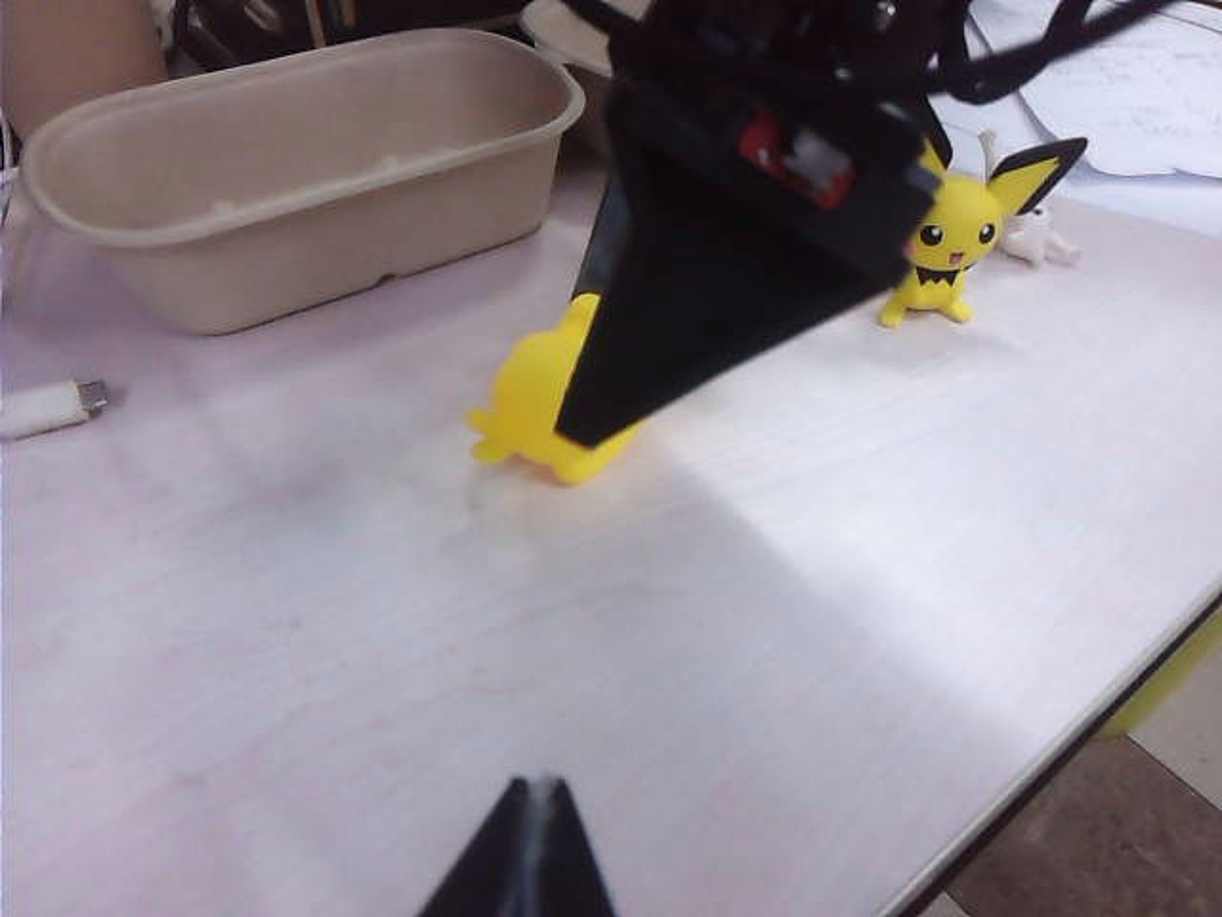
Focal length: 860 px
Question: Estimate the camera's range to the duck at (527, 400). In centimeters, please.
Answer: about 22.9 cm

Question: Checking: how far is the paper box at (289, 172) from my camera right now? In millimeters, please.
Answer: about 350 mm

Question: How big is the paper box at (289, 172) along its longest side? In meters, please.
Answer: about 0.154 m

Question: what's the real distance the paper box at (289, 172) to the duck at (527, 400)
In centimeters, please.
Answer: about 19.1 cm

